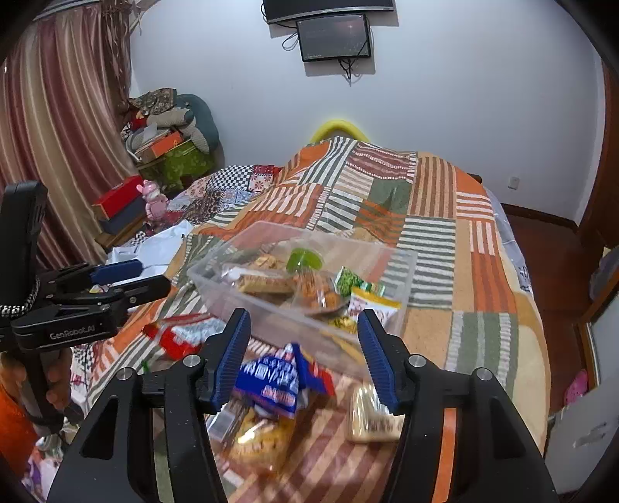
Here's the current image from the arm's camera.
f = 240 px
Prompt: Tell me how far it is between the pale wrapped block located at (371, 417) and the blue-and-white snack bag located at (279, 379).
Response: ~8.7 centimeters

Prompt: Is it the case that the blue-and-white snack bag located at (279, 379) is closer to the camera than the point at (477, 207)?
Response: yes

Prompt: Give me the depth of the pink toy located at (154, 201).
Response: Looks like 94.0 centimeters.

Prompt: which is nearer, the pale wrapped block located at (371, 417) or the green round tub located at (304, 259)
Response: I'd say the pale wrapped block.

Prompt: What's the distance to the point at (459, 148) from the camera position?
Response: Roughly 116.1 centimeters.

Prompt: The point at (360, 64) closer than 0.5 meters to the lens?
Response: no

